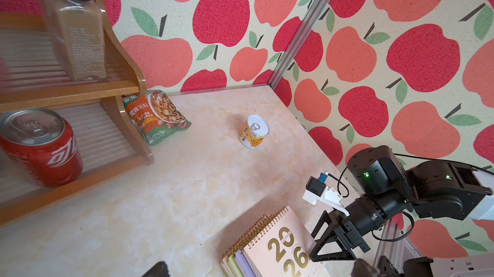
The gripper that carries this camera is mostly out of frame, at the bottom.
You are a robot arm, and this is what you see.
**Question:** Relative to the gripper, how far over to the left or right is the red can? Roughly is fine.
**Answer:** 26 centimetres to the left.

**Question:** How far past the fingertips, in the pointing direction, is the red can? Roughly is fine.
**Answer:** Close to 15 centimetres.

